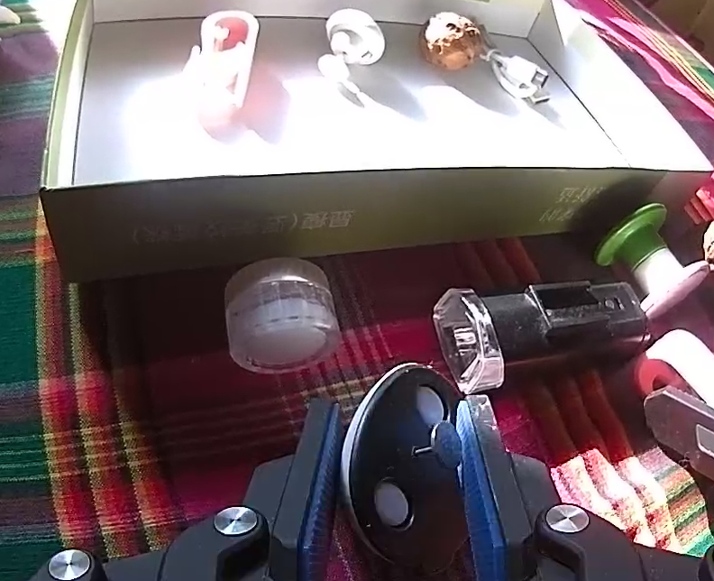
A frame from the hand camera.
Operator: Camera distance of the spot at pixel 99,66? Round it.
Robot: 19 cm.
Operator: camera to the spot at pixel 506,61 longer than camera to the spot at pixel 26,476? (yes/no)
Robot: Yes.
Operator: From where this photo was taken, how far away is the spot at pixel 713,138? Round it.
Robot: 29 cm.
Operator: What's the distance to the spot at pixel 176,253 from the camera position? Round it.
Robot: 14 cm.
Operator: Taking depth into account, what's the distance between the spot at pixel 713,138 and the spot at pixel 99,66? Round it.
Robot: 35 cm.
Operator: Find the distance between the spot at pixel 324,244 and the camera. Round it.
Robot: 16 cm.
